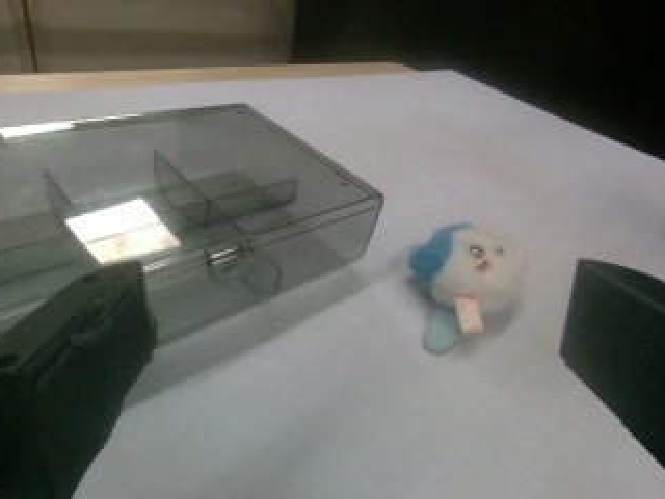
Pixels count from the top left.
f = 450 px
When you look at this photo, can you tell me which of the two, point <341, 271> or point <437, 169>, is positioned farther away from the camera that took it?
Point <437, 169> lies farther out.
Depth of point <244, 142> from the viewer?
Close to 25.5 cm.
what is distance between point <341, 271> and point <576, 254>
Roughly 18.5 cm.
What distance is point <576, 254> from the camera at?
It's 32.6 cm away.
